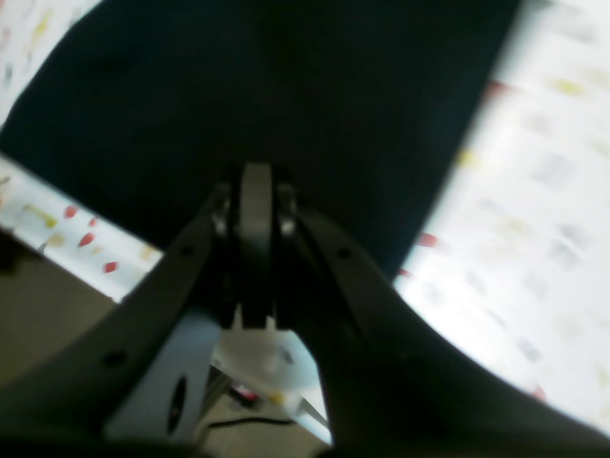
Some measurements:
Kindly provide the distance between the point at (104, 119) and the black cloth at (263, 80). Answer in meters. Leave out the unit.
0.109
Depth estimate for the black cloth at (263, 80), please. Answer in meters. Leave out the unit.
0.210
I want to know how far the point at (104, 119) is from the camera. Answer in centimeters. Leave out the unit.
23.1
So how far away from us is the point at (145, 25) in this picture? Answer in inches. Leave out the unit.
8.7
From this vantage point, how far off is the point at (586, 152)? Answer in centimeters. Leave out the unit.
18.5
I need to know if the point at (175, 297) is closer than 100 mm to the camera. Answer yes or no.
Yes
